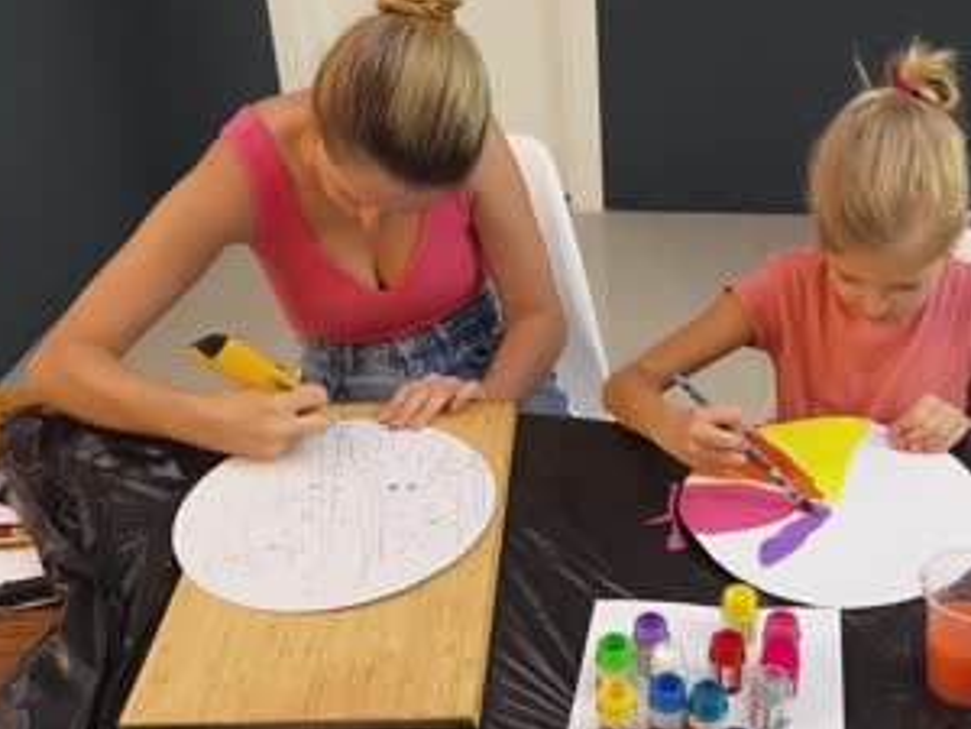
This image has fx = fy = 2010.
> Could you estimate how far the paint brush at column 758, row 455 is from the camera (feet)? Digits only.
6.2
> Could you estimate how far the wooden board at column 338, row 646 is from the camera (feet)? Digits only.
5.5
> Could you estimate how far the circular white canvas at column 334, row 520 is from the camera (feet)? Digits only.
5.9
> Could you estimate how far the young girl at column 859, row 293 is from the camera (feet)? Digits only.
6.7
